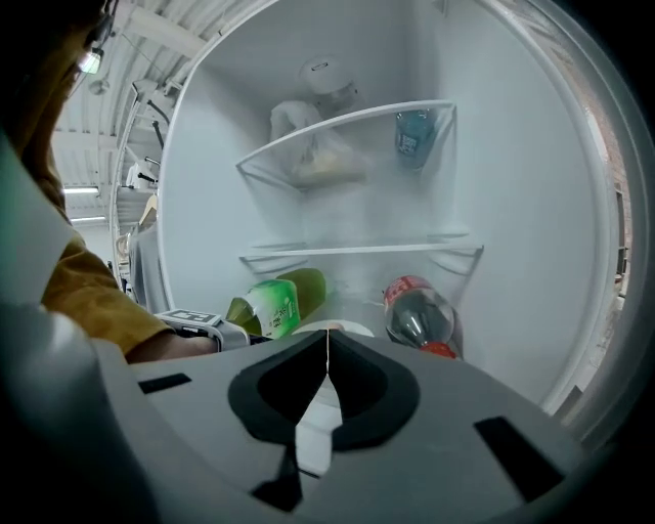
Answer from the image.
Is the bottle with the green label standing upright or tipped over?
It is tipped over at an angle.

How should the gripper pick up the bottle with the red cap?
Grip it gently around the body.

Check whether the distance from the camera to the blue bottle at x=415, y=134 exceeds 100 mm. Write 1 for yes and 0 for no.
1

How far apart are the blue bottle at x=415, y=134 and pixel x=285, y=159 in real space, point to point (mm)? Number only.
321

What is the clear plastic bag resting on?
The upper corner shelf.

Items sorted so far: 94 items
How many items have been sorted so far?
94 items

